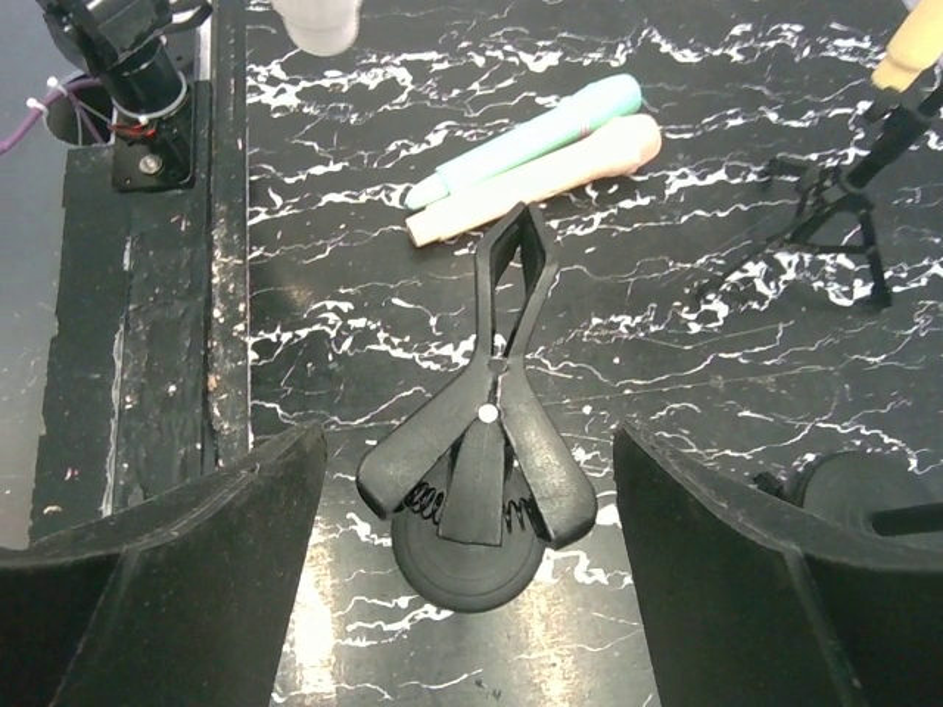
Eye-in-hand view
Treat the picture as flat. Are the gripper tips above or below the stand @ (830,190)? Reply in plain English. The gripper tips appear below the stand @ (830,190) in the picture.
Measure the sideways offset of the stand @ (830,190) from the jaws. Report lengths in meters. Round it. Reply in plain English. The left/right gap between the gripper fingers and the stand @ (830,190) measures 0.26 m right.
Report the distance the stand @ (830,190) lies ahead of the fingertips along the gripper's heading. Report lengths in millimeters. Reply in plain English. Ignoring sideways offset, the stand @ (830,190) is ahead of the fingertips along the tool axis by 281 mm.
